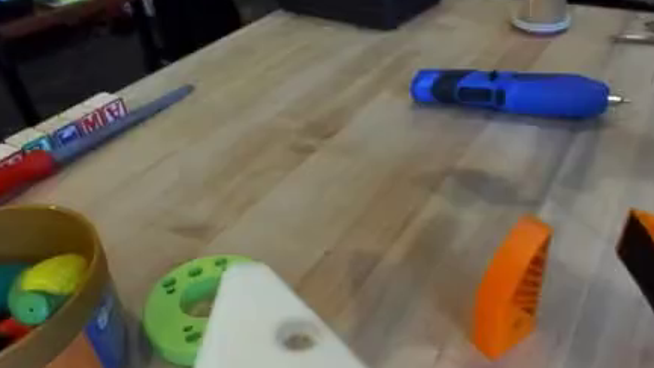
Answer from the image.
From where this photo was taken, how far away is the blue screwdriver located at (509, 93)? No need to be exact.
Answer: About 574 mm
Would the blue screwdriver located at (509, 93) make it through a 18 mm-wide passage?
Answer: No
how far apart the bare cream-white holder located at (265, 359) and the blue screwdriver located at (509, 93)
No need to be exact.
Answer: About 481 mm
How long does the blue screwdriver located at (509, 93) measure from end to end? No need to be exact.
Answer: About 230 mm
